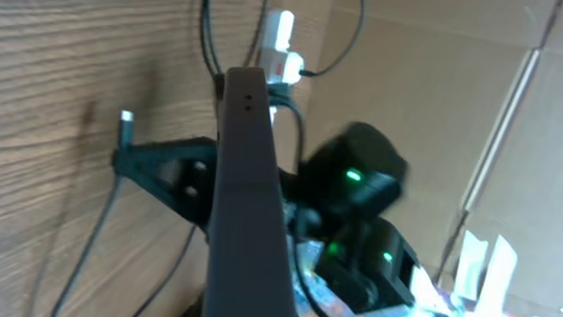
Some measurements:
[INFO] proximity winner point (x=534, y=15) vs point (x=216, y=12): point (x=216, y=12)
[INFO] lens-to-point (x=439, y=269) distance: 1040 millimetres
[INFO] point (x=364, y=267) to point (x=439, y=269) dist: 797 millimetres
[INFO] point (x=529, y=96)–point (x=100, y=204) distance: 898 millimetres
